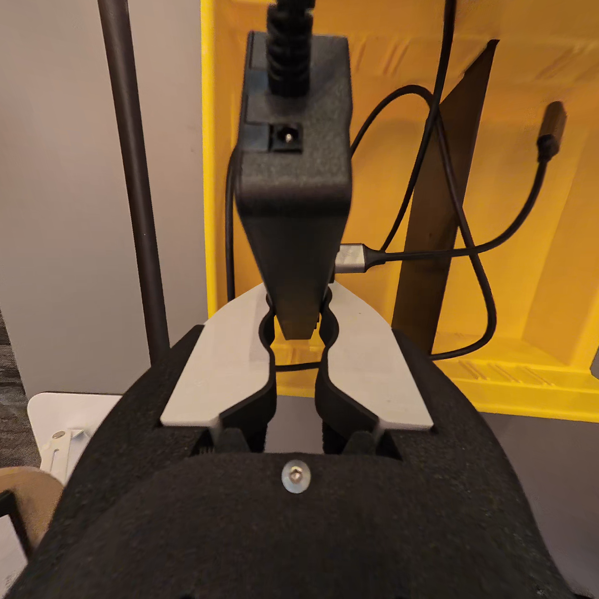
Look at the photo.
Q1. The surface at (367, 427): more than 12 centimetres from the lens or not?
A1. no

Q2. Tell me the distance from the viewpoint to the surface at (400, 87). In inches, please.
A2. 6.6

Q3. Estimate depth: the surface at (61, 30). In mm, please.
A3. 201

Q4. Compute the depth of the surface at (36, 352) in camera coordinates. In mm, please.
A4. 279

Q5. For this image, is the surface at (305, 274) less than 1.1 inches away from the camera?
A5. no

